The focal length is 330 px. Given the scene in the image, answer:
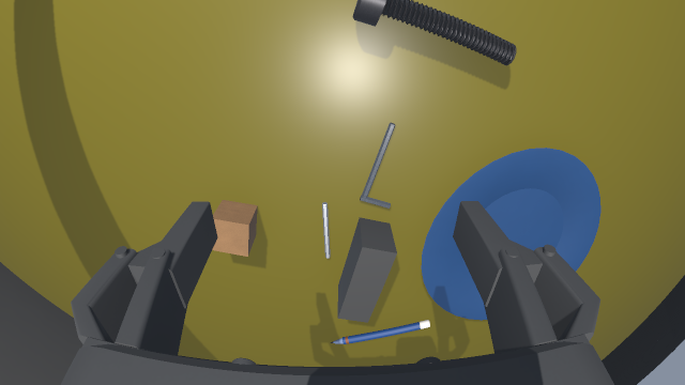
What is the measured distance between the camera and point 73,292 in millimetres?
373

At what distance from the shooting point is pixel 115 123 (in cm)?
26.7

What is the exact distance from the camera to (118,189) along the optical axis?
0.298 m

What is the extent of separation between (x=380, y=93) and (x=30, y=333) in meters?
0.638

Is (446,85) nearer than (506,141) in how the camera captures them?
Yes

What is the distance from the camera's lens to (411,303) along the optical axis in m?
0.366

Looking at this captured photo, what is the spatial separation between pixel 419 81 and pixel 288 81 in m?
0.106

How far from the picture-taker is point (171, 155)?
0.929ft

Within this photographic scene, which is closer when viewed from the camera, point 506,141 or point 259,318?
point 506,141

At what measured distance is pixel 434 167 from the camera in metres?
0.291

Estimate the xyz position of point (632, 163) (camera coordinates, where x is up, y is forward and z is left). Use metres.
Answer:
(0.035, 0.287, -0.340)

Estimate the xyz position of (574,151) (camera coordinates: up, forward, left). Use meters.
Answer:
(0.042, 0.283, -0.237)

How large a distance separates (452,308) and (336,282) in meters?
0.136

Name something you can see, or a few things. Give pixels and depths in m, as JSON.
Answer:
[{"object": "block", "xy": [236, 227], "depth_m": 0.277}, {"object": "plate", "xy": [526, 213], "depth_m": 0.309}, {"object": "hex key", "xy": [376, 168], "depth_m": 0.286}, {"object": "bolt", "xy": [437, 26], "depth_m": 0.213}, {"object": "pen", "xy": [383, 333], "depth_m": 0.378}]

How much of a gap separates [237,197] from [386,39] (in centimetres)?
19.3

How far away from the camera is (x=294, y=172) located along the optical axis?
0.960ft

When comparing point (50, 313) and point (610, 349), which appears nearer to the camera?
point (50, 313)

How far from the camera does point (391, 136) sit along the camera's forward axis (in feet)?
0.904
